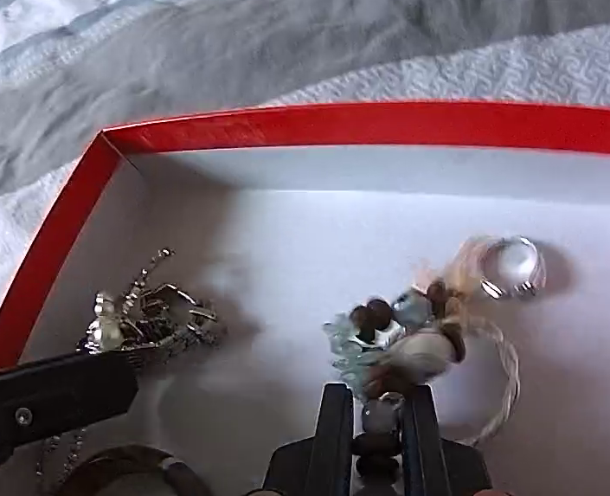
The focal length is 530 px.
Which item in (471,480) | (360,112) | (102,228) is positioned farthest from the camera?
(102,228)

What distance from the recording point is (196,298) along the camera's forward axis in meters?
0.178

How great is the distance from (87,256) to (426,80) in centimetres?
14.5

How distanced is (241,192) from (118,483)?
0.110 metres

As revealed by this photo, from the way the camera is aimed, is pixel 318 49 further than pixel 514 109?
Yes

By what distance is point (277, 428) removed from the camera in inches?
5.61

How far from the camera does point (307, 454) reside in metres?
0.091

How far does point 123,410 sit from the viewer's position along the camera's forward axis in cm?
14.8

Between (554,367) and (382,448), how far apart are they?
5.3 centimetres

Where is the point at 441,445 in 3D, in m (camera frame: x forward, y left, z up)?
(0.091, -0.024, -0.036)

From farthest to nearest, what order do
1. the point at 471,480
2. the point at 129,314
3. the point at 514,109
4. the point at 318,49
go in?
the point at 318,49, the point at 129,314, the point at 514,109, the point at 471,480

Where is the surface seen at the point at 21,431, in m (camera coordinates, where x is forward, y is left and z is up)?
(0.122, 0.077, -0.047)

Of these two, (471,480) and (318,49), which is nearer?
(471,480)

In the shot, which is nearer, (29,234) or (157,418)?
(157,418)

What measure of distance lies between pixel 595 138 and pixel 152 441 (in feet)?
0.505

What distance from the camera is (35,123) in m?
0.333

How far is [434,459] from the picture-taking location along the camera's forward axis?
0.086 meters

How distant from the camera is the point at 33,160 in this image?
11.76 inches

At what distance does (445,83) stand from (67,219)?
150 millimetres

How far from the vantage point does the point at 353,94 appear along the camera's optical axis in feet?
0.667

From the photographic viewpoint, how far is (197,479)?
0.139 meters

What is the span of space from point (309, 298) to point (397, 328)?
0.052 meters

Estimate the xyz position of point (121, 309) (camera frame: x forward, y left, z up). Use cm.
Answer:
(17.7, 6.4, -2.1)
